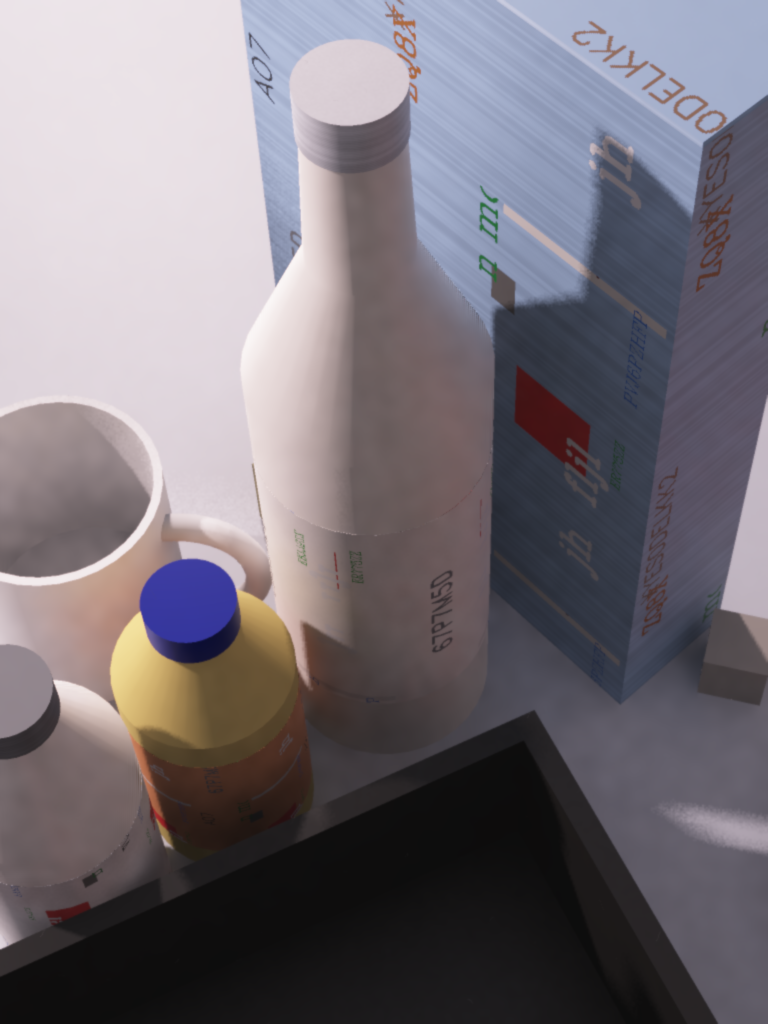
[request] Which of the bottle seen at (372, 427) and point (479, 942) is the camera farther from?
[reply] point (479, 942)
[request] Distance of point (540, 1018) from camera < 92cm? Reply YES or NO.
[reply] YES.
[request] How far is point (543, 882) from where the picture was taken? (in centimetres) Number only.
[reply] 68.7
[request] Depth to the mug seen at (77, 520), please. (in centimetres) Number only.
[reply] 76.8
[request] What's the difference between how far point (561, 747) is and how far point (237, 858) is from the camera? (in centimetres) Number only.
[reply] 10.0
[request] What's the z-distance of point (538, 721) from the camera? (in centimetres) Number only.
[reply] 64.1
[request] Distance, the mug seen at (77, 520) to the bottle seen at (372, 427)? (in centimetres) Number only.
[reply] 24.3
